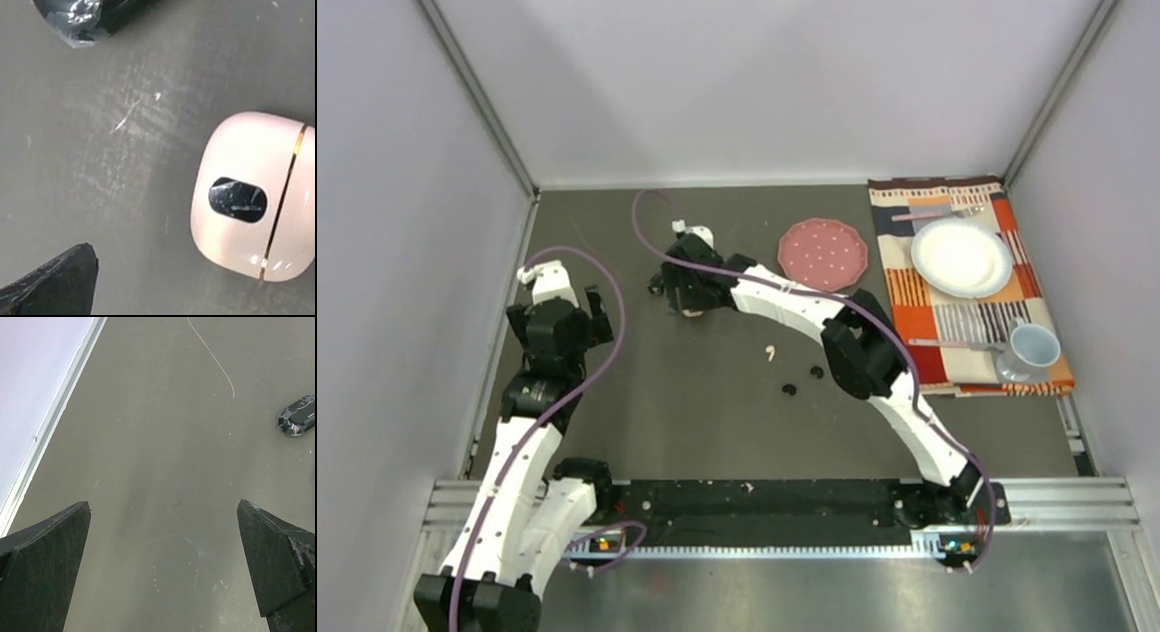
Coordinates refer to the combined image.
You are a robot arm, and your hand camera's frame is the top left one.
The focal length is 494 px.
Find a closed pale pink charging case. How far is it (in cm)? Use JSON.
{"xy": [263, 197], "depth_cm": 15.1}
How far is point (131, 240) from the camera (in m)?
0.193
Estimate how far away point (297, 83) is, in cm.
16.6
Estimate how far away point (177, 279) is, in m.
0.192
